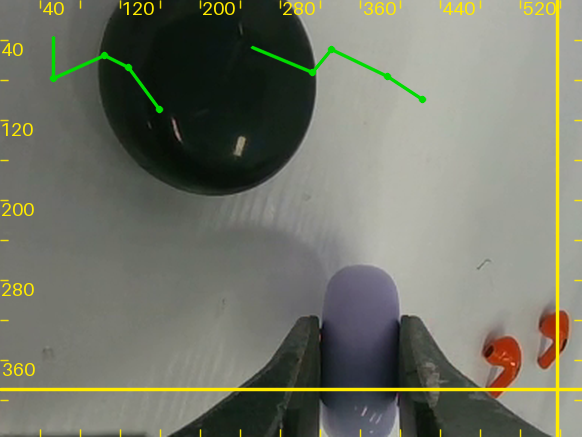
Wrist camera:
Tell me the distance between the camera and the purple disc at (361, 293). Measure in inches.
5.6 inches
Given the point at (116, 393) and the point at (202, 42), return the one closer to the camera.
the point at (202, 42)
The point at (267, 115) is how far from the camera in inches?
5.2 inches
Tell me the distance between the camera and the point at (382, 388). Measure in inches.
5.2 inches
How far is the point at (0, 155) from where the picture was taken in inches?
4.8 inches
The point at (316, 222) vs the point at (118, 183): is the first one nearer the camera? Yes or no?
no
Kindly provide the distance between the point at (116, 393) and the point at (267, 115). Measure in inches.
3.0 inches
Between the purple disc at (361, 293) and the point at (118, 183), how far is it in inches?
2.4 inches
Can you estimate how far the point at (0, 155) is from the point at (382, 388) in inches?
3.7 inches
